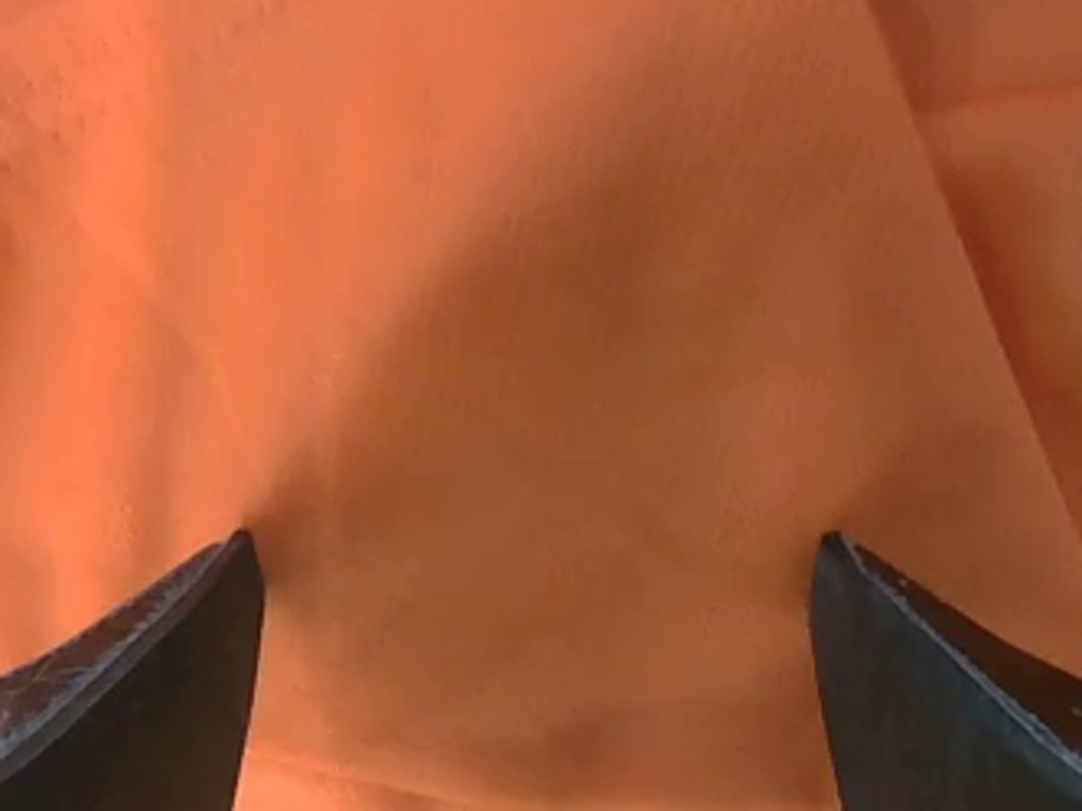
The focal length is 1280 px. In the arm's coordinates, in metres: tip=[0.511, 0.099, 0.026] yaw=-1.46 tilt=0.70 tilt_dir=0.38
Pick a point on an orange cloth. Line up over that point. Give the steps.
Orange cloth: pixel (542, 118)
Where the gripper would land: (531, 574)
Gap right in the image ≈ 0.002 m
Gap up in the image ≈ 0.052 m
Image right, in the arm's axes = (cos(yaw), sin(yaw)) = (cos(-1.46), sin(-1.46)) = (0.111, -0.994)
Image up, in the arm's axes = (-sin(yaw), cos(yaw)) = (0.994, 0.111)
Move = gap right * image right + gap up * image up = 0.002 * (0.111, -0.994) + 0.052 * (0.994, 0.111) = (0.052, 0.004) m
Target = tip + move = (0.511, 0.099) + (0.052, 0.004) = (0.563, 0.103) m
Length of the move = sqrt(0.052^2 + 0.004^2) = 0.052 m
Lined up before the move (within 0.02 m)? 0.052 >= 0.02, so no
